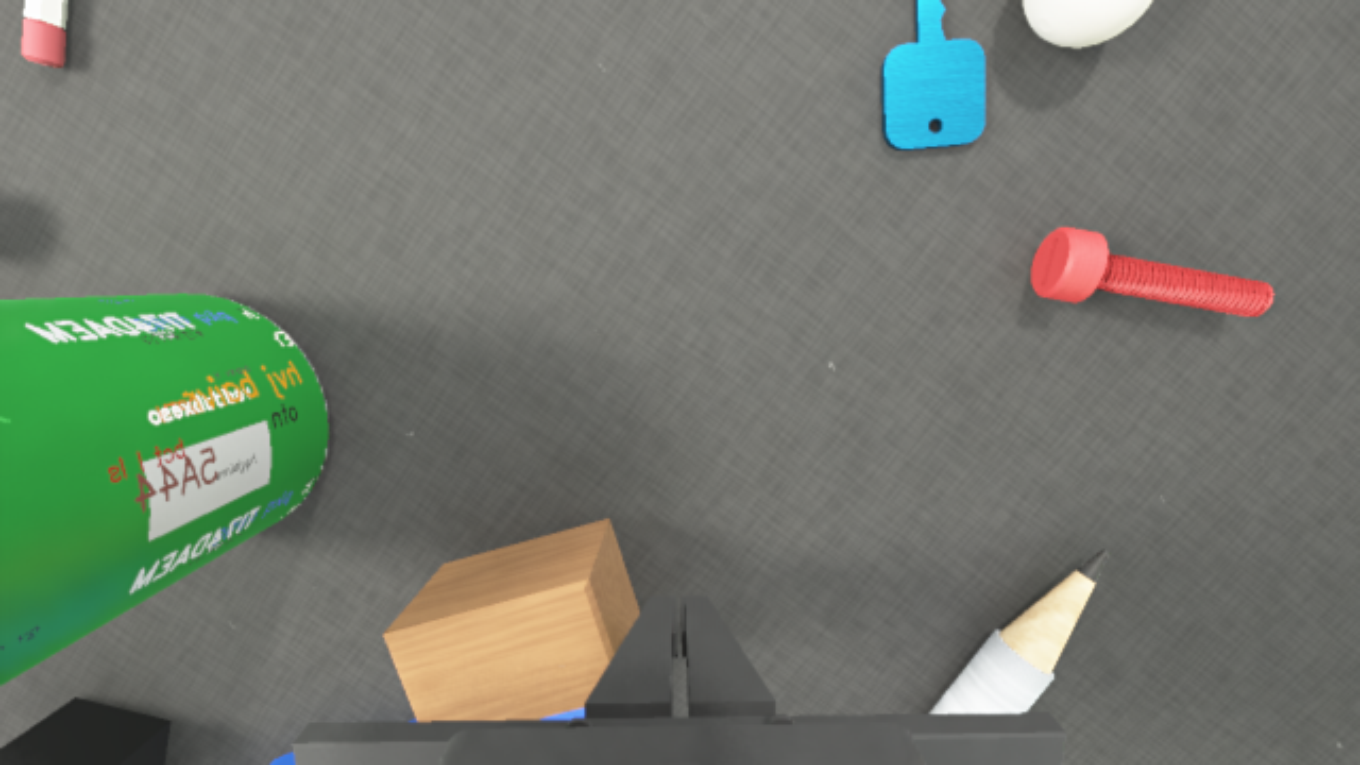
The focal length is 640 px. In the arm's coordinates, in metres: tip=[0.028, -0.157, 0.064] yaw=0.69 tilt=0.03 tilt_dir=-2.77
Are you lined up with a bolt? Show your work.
Bolt: pixel (1089, 266)
Going straight down, the gripper lands at: (681, 550)
Error right in the image ≈ 0.106 m
Error up in the image ≈ 0.086 m
Image right, in the arm's axes = (cos(yaw), sin(yaw)) = (cos(0.69), sin(0.69)) = (0.771, 0.637)
Image up, in the arm's axes = (-sin(yaw), cos(yaw)) = (-0.637, 0.771)
Move = error right × image right + error up × image up = 0.106 × (0.771, 0.637) + 0.086 × (-0.637, 0.771) = (0.027, 0.134) m
Goal = tip + move = (0.028, -0.157) + (0.027, 0.134) = (0.055, -0.023) m
Length of the move = √(0.027² + 0.134²) = 0.137 m
Lined up (within 0.02 m)? 0.137 ≥ 0.02, so no
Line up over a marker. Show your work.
Marker: pixel (1023, 651)
Going straight down, the gripper lands at: (681, 550)
Error right in the image ≈ 0.100 m
Error up in the image ≈ -0.024 m
Image right, in the arm's axes = (cos(yaw), sin(yaw)) = (cos(0.69), sin(0.69)) = (0.771, 0.637)
Image up, in the arm's axes = (-sin(yaw), cos(yaw)) = (-0.637, 0.771)
Move = error right × image right + error up × image up = 0.100 × (0.771, 0.637) + (-0.024) × (-0.637, 0.771) = (0.092, 0.045) m
Goal = tip + move = (0.028, -0.157) + (0.092, 0.045) = (0.120, -0.112) m
Length of the move = √(0.092² + 0.045²) = 0.102 m
Lined up to begin with (within 0.02 m)? 0.102 ≥ 0.02, so no
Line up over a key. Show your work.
Key: pixel (933, 88)
Going straight down, the gripper lands at: (681, 550)
Error right in the image ≈ 0.070 m
Error up in the image ≈ 0.135 m
Image right, in the arm's axes = (cos(yaw), sin(yaw)) = (cos(0.69), sin(0.69)) = (0.771, 0.637)
Image up, in the arm's axes = (-sin(yaw), cos(yaw)) = (-0.637, 0.771)
Move = error right × image right + error up × image up = 0.070 × (0.771, 0.637) + 0.135 × (-0.637, 0.771) = (-0.032, 0.149) m
Goal = tip + move = (0.028, -0.157) + (-0.032, 0.149) = (-0.004, -0.008) m
Length of the move = √((-0.032)² + 0.149²) = 0.152 m
Lined up to begin with (within 0.02 m)? 0.152 ≥ 0.02, so no
